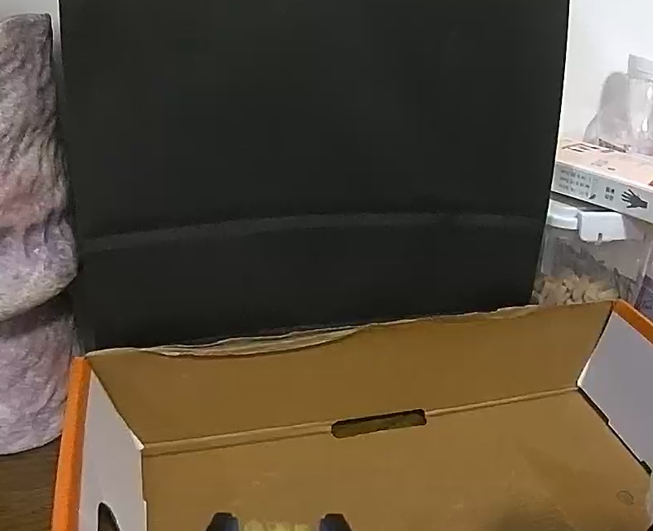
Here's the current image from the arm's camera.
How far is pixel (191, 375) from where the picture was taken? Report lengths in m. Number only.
0.305
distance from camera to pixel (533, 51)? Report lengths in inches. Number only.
11.6
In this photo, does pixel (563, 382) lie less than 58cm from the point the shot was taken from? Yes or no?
yes
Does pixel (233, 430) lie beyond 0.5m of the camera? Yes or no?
no
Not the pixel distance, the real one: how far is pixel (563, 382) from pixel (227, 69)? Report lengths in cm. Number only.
28.4
